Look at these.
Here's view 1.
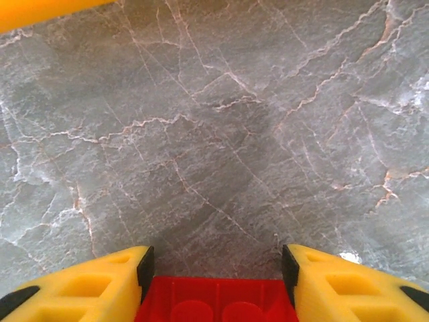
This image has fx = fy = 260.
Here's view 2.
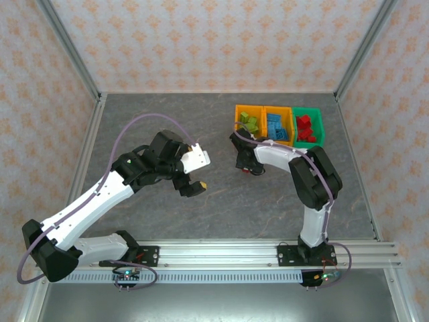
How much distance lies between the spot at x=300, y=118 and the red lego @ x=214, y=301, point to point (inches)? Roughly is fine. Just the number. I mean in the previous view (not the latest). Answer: 3
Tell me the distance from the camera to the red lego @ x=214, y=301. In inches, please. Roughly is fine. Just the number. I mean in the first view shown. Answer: 4
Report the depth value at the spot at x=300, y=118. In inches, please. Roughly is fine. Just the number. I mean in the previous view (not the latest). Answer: 3
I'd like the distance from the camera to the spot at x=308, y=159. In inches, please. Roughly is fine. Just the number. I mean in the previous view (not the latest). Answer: 4
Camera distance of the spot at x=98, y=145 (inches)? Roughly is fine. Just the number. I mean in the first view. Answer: 4
